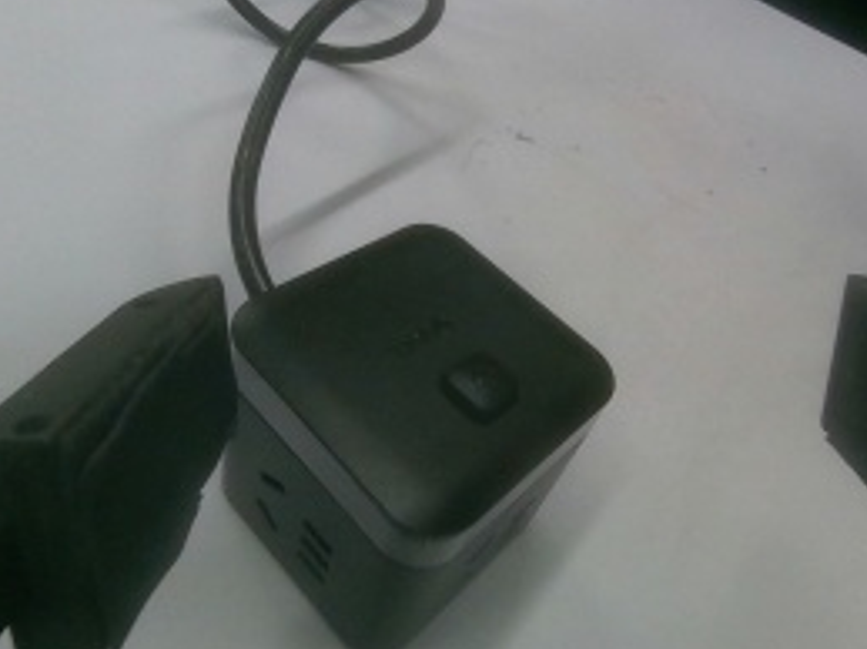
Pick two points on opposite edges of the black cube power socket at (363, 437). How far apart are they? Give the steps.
Actual span ≈ 7.7 cm
Opposite edges: (263, 538), (516, 285)
Span in the image = √((516 − 263)² + (538 − 285)²) = 358 px
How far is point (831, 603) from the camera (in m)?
0.19
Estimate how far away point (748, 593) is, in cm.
18.7
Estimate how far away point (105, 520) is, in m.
0.06
